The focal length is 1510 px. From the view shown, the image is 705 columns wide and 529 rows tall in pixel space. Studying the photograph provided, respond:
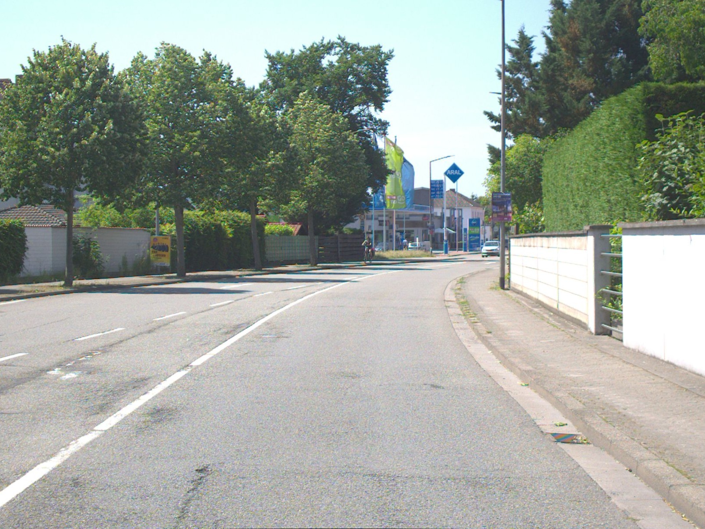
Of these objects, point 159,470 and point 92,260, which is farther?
point 92,260

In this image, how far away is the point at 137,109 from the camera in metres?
44.2

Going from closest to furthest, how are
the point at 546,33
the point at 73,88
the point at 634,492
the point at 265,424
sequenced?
the point at 634,492 < the point at 265,424 < the point at 73,88 < the point at 546,33

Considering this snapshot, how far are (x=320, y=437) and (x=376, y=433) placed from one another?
0.53 meters

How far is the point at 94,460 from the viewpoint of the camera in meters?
10.2

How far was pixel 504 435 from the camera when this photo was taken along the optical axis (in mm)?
11785

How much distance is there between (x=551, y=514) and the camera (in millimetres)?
8511

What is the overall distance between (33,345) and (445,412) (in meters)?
9.55

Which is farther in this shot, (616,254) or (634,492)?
(616,254)

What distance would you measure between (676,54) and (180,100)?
57.7ft

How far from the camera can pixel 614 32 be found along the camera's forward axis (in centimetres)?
6134

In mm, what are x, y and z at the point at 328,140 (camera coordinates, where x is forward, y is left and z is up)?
(78459, 1217, 6404)

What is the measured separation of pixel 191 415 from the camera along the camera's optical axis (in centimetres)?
1301

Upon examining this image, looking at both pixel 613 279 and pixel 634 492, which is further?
pixel 613 279

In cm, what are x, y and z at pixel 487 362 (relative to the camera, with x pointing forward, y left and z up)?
(1889, -168, -122)

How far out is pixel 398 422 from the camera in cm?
1244

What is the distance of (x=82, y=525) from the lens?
8.09 meters

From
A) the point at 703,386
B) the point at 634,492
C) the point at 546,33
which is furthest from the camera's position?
the point at 546,33

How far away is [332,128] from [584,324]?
2161 inches

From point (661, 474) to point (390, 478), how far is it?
5.55 ft

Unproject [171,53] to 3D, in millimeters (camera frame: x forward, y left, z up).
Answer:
(55906, 6719, 7785)

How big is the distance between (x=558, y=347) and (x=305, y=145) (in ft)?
160

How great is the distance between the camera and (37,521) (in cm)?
817
